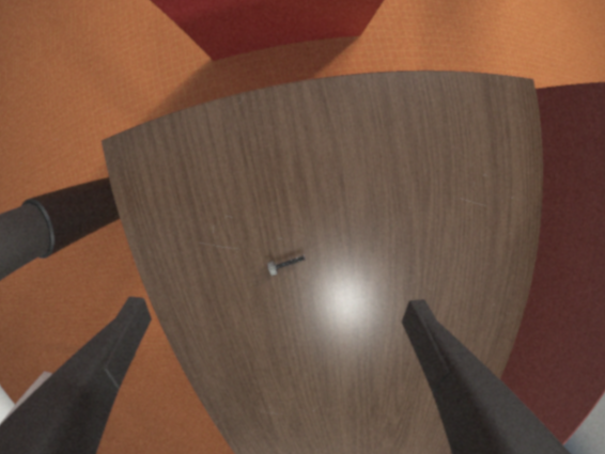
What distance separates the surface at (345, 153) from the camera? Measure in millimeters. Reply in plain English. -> Roughly 258 millimeters.
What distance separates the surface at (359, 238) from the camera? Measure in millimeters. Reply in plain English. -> Roughly 283 millimeters.
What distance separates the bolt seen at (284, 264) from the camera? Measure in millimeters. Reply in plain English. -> Roughly 278 millimeters.
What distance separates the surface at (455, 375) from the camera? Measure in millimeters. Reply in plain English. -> Roughly 66 millimeters.
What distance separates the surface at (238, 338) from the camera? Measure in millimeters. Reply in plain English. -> Roughly 316 millimeters.
